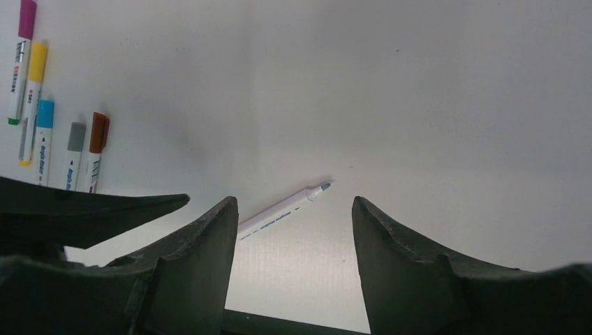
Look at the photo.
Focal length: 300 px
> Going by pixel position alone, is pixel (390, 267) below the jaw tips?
Yes
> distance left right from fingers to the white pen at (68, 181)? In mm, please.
left by 254
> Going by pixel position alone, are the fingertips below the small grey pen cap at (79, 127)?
Yes
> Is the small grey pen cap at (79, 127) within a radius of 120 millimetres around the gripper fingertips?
No
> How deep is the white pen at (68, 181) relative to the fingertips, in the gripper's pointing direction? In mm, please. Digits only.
117
